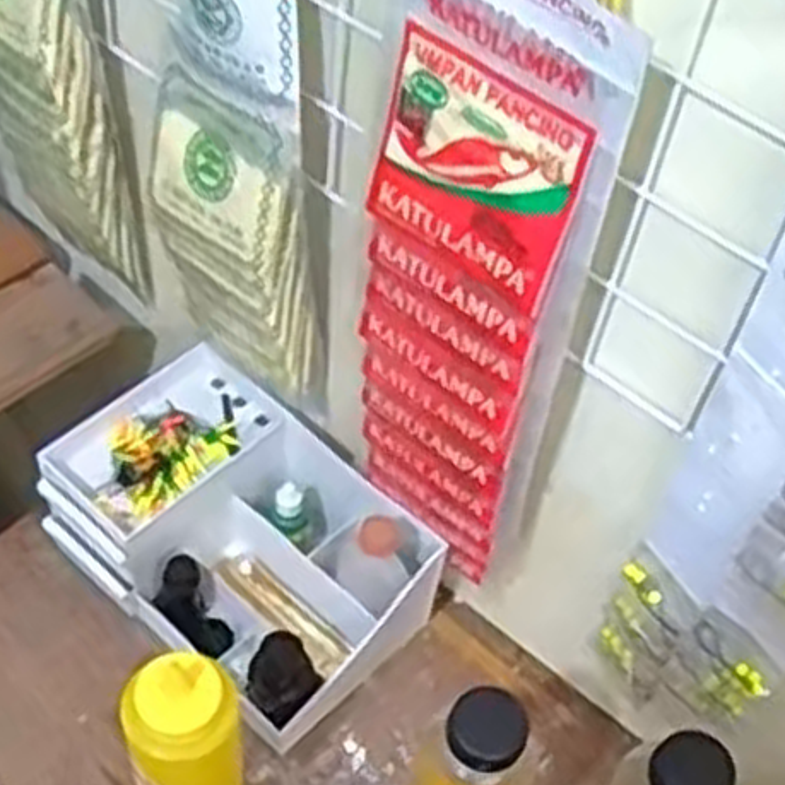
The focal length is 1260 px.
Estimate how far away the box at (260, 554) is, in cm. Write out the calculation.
Opposite edges: (101, 409), (380, 667)
Real size ≈ 24.8 cm
Size in the image = √((380 − 101)² + (667 − 409)²) = 380 px
Depth = focal length × real size ÷ size in the image = 1260 × 24.8 ÷ 380 = 82.2 cm
